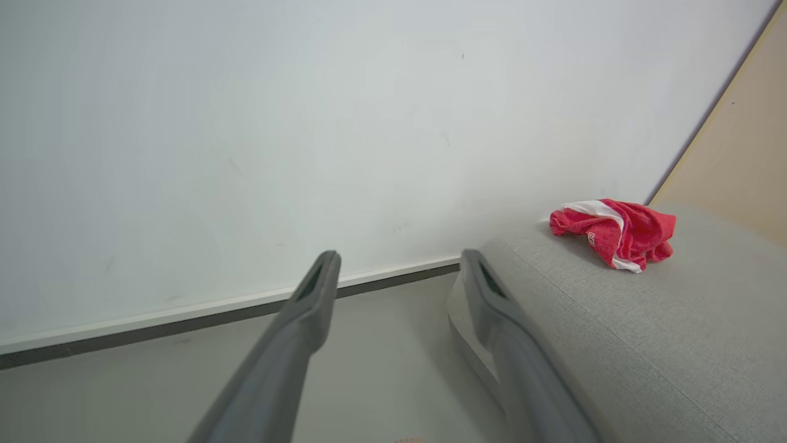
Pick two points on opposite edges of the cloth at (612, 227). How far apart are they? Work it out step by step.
True span: about 11.0 cm
Opposite edges: (605, 262), (618, 201)
Span in the image = sqrt((618 - 605)^2 + (262 - 201)^2) = 62 px
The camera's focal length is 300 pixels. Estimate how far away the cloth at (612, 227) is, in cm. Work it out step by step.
Depth = focal length * true span / span in the image = 300 * 11.0 / 62 = 53.2 cm
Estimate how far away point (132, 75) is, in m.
0.379
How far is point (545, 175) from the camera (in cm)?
93.7
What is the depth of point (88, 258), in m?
0.474
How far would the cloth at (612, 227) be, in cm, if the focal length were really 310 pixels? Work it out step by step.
Depth = focal length * true span / span in the image = 310 * 11.0 / 62 = 55.0 cm
